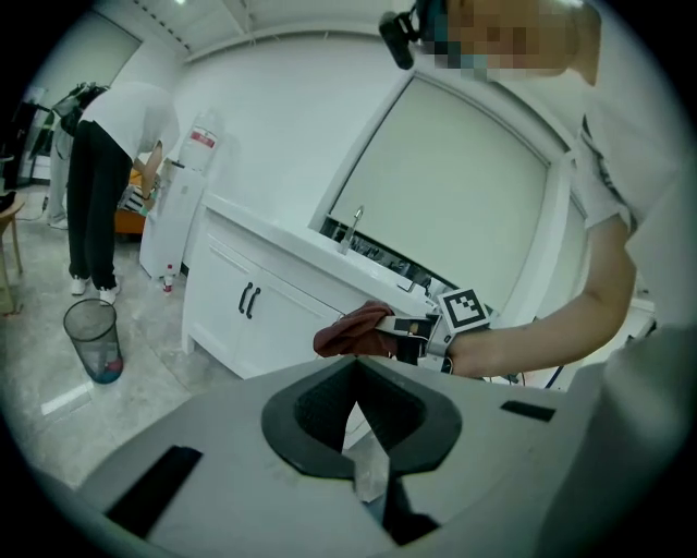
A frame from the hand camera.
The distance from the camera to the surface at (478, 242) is 102.6 centimetres.
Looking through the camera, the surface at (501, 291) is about 104.3 centimetres away.
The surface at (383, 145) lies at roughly 101.2 centimetres from the camera.
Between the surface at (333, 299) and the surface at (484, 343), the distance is 37.6 centimetres.
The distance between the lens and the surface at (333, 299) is 47.5 centimetres.
